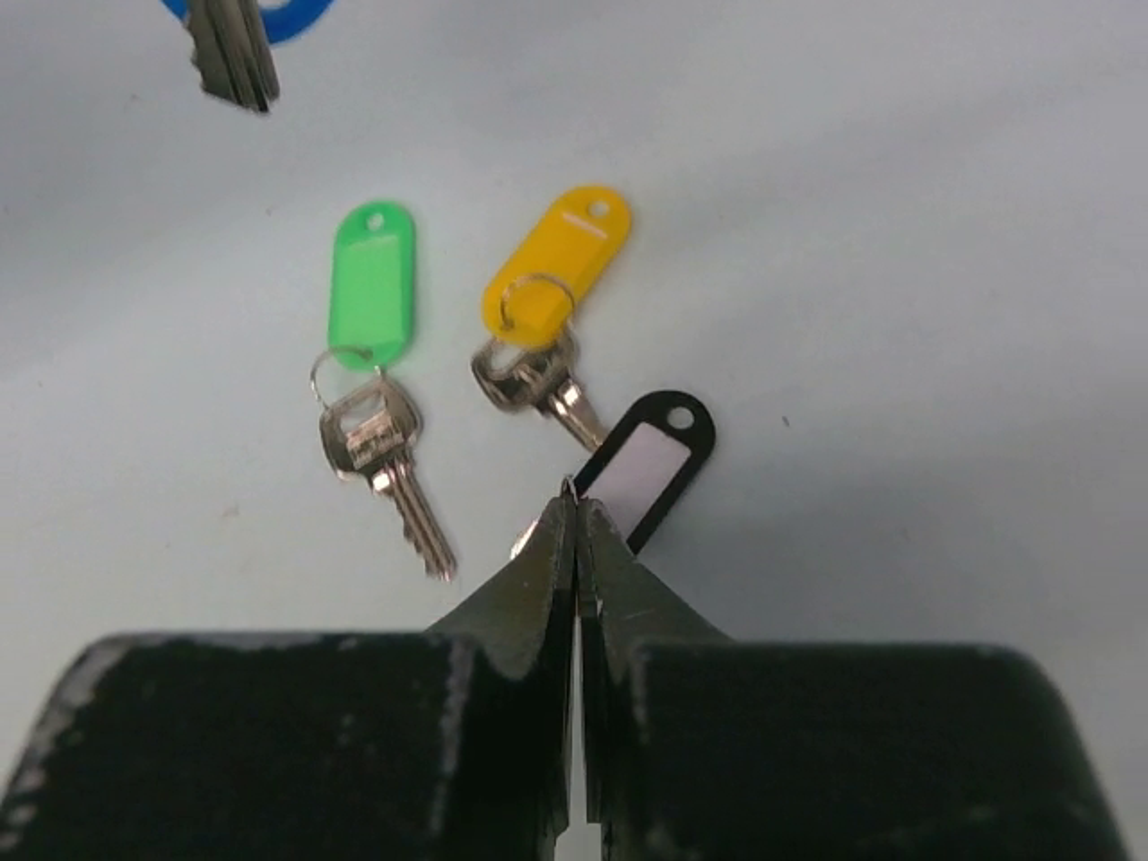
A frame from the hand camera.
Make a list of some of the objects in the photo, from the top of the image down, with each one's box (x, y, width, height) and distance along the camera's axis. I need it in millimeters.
yellow key tag: [481, 187, 150, 163]; 170 mm
green key tag: [328, 201, 86, 170]; 180 mm
silver key: [472, 328, 136, 124]; 169 mm
silver key: [319, 373, 137, 206]; 173 mm
black key tag: [574, 391, 142, 163]; 162 mm

